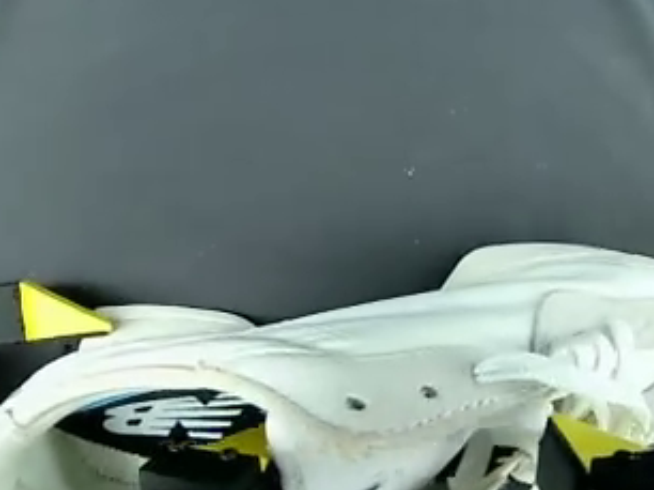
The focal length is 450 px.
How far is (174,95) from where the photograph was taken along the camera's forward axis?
0.188 metres

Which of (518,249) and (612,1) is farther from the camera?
(612,1)

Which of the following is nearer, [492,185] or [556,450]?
[556,450]

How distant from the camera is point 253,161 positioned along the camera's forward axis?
188 millimetres

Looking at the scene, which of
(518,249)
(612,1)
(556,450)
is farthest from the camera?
(612,1)

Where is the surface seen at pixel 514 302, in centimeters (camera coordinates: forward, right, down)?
(12.9, 5.7, 1.8)

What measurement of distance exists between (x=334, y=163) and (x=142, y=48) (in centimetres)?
11.2

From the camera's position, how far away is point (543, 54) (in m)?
0.197

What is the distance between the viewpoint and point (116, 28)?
7.44 inches

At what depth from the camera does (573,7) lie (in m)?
0.200

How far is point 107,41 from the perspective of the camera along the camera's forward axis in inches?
7.42

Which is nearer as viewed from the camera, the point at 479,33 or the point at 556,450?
the point at 556,450

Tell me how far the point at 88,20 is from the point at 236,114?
0.346 ft

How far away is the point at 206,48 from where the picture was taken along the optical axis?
0.190m

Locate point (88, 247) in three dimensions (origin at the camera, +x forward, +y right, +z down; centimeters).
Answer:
(18.2, -10.8, 0.0)

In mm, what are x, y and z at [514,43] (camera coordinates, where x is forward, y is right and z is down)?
(196, 90, -103)

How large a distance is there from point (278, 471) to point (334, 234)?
0.370 ft

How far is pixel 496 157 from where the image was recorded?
19.2 cm

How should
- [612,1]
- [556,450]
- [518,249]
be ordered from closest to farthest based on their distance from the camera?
[556,450], [518,249], [612,1]

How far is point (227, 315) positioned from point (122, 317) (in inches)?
1.79

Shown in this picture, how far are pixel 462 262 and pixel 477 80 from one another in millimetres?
88

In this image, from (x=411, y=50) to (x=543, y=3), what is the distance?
87mm

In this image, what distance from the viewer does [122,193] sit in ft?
0.605
